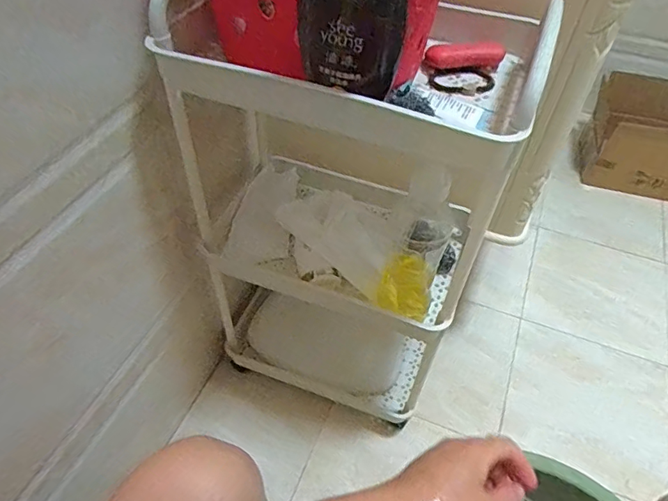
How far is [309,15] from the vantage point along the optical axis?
0.377 meters

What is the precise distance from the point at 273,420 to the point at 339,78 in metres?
0.629

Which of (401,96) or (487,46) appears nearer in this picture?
(401,96)

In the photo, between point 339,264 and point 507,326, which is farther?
point 507,326

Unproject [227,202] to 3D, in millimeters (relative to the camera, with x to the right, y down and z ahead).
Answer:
(-149, -66, 680)

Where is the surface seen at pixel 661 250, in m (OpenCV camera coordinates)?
(0.788, 0.001, 1.152)

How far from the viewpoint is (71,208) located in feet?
1.556

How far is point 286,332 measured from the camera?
0.863 metres

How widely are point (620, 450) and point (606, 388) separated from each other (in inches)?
5.05

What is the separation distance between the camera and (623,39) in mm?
1328

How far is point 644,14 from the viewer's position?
1.285m

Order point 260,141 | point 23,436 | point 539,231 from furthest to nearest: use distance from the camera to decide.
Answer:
point 539,231 > point 260,141 > point 23,436

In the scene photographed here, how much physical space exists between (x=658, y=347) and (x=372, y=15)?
0.957 metres

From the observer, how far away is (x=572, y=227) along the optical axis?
117.0cm

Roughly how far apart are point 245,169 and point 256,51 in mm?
238

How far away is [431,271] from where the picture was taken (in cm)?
54.6

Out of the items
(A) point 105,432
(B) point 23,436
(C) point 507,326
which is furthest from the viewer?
(C) point 507,326

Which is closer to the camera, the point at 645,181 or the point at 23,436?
the point at 23,436

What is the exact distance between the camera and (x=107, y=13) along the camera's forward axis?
0.454 meters

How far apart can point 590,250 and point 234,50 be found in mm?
969

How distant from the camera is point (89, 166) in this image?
48.1 centimetres

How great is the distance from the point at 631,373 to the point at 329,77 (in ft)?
2.908

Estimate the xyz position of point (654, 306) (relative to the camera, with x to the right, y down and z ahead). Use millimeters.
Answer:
(694, 123, 1031)
